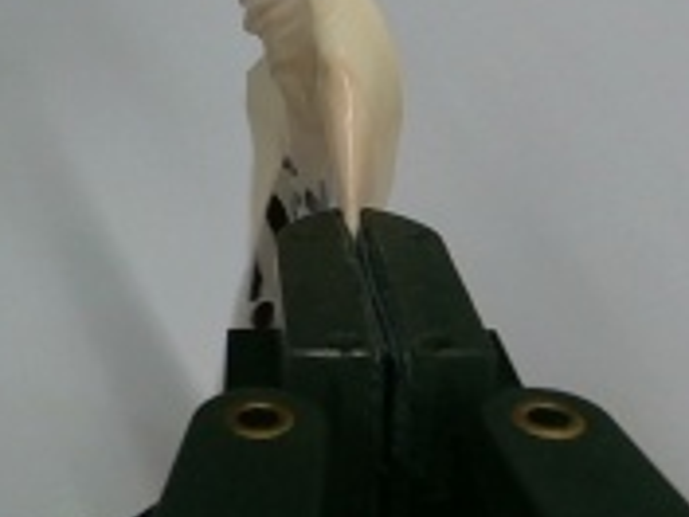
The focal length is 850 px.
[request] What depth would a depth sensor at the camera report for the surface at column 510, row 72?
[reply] approx. 337 millimeters
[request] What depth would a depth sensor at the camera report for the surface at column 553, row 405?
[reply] approx. 72 millimeters
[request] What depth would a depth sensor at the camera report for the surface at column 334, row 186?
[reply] approx. 105 millimeters
